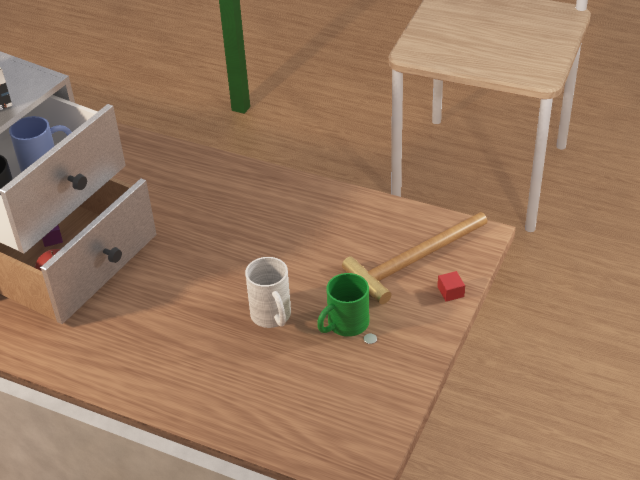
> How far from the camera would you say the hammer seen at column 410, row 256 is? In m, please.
1.90 m.
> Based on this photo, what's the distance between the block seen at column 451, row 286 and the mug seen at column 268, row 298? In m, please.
0.32 m.
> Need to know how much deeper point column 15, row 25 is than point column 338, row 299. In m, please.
1.92 m.
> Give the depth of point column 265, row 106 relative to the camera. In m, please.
3.33 m.
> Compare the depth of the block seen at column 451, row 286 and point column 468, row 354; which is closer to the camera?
The block seen at column 451, row 286.
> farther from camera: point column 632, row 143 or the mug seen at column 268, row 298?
Point column 632, row 143.
